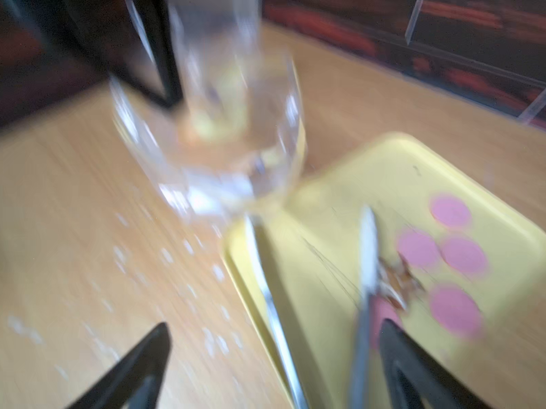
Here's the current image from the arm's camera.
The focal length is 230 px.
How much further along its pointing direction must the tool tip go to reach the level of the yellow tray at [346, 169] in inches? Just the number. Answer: 9.4
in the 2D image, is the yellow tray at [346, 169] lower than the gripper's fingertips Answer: no
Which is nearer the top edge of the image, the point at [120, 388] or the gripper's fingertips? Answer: the gripper's fingertips
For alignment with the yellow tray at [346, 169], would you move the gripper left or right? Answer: right
